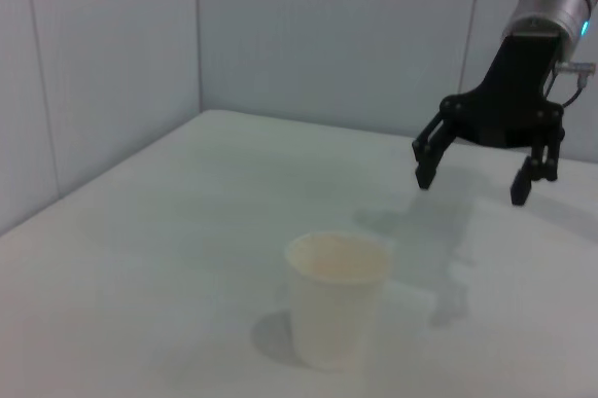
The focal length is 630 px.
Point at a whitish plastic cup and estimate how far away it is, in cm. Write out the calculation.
Position in the image: (338, 268)
Edges: (338, 232), (338, 369)
Size in the image = 369 − 232 = 137 px
Actual size ≈ 10.0 cm
Depth = focal length × actual size ÷ size in the image = 630 × 10.0 ÷ 137 = 46.0 cm
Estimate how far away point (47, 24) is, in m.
0.63
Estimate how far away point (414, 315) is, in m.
0.52
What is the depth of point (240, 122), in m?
0.95
